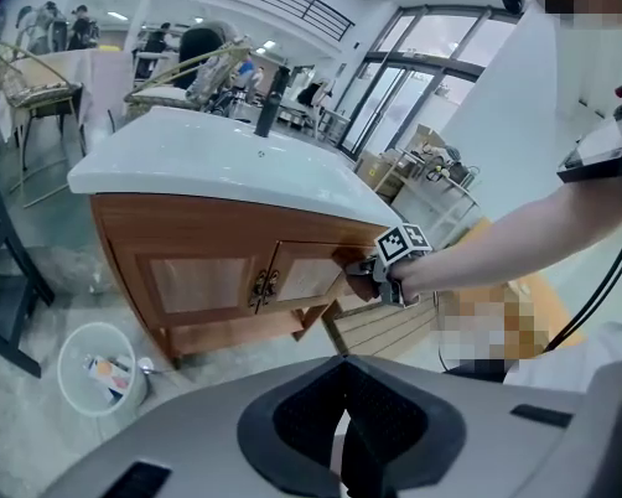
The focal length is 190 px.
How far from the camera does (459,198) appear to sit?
160.4 centimetres

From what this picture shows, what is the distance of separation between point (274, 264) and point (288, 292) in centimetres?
14.4

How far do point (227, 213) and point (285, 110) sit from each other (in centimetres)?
484.6

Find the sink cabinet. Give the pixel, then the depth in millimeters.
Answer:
(195, 274), 333 millimeters

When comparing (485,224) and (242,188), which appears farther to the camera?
(485,224)

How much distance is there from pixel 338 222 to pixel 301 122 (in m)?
4.786

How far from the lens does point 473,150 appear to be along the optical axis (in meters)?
1.728

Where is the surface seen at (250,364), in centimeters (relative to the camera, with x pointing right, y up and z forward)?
(-28.5, -51.4, 75.4)

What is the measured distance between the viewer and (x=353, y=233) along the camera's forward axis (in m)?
0.419

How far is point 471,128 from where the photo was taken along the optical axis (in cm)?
171.8

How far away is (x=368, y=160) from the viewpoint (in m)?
2.363

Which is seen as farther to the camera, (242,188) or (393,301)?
(393,301)

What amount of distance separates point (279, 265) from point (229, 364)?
0.630m

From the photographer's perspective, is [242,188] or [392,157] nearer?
[242,188]

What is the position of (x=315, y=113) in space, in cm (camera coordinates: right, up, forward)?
(1.4, 326.9, 404.9)

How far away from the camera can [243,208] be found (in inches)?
10.86

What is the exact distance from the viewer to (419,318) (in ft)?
4.103

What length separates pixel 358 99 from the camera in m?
3.725
